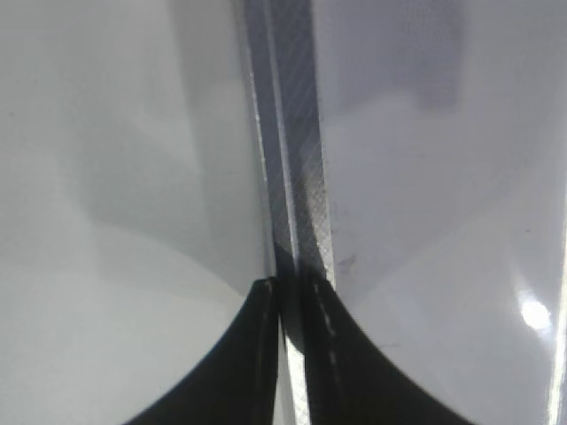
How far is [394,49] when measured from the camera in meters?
0.123

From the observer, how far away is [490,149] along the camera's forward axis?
0.445 feet

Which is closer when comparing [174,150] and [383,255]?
[174,150]

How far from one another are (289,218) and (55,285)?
2.68 inches

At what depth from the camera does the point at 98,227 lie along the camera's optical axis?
11.8 cm

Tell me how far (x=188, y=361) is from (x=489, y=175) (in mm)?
112

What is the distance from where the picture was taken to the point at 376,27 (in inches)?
4.72

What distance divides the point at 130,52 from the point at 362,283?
0.316 feet

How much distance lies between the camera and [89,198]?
0.116m

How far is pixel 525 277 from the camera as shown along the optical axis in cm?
15.2

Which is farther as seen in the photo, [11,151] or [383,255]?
[383,255]

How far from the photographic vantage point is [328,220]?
5.25 inches

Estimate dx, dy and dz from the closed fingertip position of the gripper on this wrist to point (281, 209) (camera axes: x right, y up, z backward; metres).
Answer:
(-0.003, 0.028, -0.009)

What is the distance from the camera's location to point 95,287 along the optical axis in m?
0.124

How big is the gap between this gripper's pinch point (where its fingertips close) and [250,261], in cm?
2.0

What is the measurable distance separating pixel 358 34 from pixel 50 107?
81mm

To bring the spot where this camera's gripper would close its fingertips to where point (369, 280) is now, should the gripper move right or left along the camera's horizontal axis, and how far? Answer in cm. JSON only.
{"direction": "right", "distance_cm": 2.6}

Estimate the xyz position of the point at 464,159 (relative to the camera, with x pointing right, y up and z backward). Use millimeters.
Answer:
(56, 12, -136)

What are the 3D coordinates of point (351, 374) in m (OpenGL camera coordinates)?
(0.012, -0.030, -0.075)

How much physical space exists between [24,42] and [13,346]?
8.5cm

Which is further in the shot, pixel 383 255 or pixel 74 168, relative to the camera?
pixel 383 255

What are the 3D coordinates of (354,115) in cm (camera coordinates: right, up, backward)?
(2.1, 2.4, -12.7)

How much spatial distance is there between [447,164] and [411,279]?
0.040m

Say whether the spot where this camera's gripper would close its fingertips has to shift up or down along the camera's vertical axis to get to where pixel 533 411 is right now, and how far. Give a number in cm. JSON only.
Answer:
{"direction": "down", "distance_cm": 5.0}

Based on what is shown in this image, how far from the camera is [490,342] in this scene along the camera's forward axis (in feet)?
0.520
